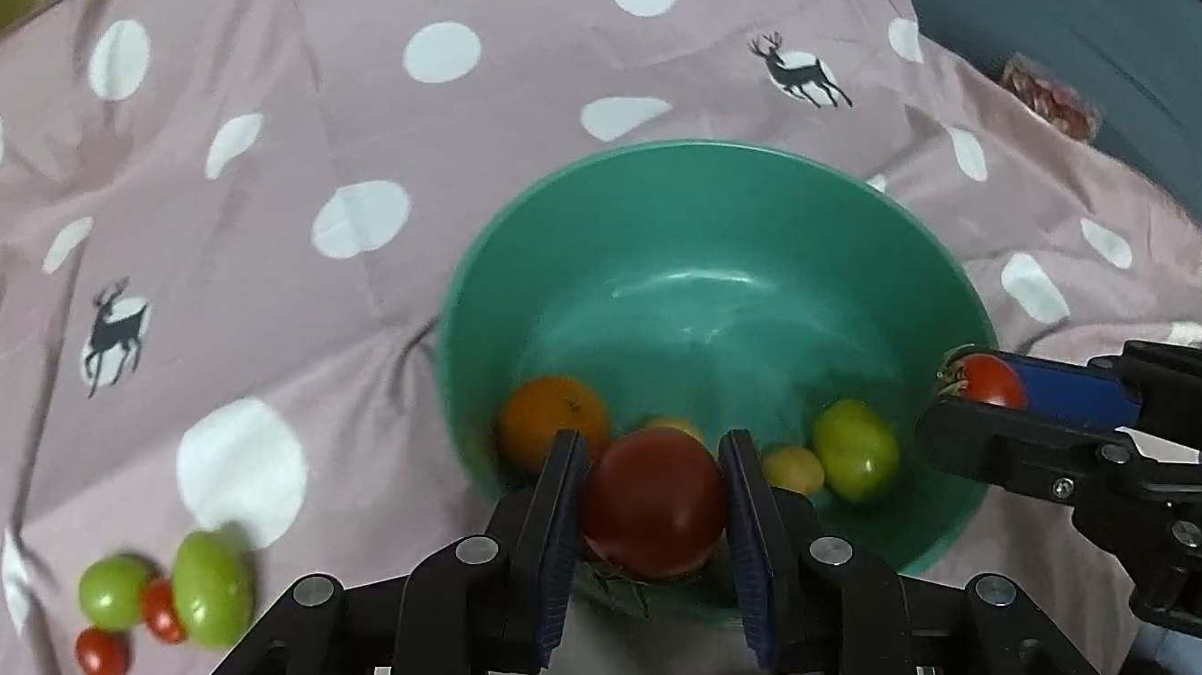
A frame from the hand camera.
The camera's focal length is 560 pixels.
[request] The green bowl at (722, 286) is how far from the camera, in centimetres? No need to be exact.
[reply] Roughly 28 cm
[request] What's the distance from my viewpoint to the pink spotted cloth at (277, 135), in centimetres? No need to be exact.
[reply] Roughly 35 cm
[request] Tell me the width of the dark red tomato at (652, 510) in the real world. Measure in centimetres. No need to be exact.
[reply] Roughly 3 cm
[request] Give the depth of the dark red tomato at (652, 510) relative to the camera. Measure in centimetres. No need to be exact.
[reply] Roughly 10 cm
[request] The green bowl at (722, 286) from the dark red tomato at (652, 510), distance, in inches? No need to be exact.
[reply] Roughly 8 in
